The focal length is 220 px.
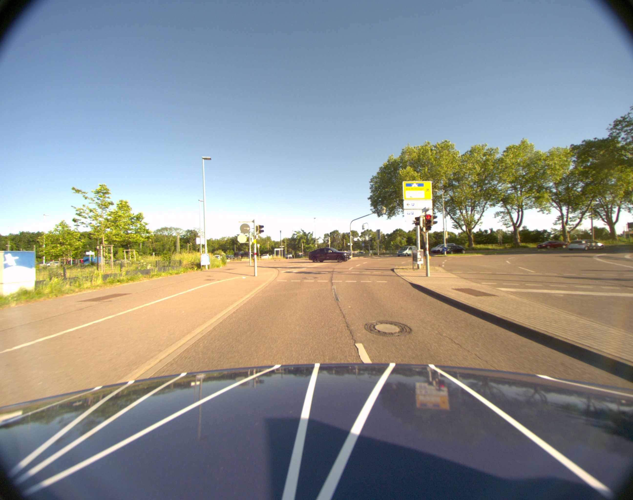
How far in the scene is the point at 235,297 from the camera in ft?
26.4

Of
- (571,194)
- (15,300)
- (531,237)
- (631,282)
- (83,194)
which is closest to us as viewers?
(15,300)

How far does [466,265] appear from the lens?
1683 cm

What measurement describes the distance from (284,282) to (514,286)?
9.82 metres

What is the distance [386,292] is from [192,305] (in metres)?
6.54

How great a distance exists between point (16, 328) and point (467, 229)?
58.8m

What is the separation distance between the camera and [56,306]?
6.46 metres

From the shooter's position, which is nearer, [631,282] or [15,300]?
[15,300]

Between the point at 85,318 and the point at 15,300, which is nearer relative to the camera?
the point at 85,318

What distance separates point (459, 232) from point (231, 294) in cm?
5641

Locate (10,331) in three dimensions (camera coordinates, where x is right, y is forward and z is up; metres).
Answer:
(-6.26, 4.52, -1.61)

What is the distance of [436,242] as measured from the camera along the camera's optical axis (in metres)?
51.3

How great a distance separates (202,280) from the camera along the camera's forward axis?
37.7ft

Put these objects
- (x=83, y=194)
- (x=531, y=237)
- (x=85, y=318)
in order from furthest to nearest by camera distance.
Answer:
1. (x=531, y=237)
2. (x=83, y=194)
3. (x=85, y=318)

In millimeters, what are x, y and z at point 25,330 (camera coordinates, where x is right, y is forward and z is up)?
(-6081, 4623, -1614)

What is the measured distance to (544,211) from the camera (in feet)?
150

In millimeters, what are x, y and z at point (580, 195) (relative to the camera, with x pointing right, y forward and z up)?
(56412, 47774, 12292)

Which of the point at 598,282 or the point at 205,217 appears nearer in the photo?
the point at 598,282

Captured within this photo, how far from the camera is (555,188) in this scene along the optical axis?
169 feet

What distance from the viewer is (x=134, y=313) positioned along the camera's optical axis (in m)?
5.90

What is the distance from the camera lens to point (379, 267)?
18.0 metres

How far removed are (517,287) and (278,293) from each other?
9216 millimetres

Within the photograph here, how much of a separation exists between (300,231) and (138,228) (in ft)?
116
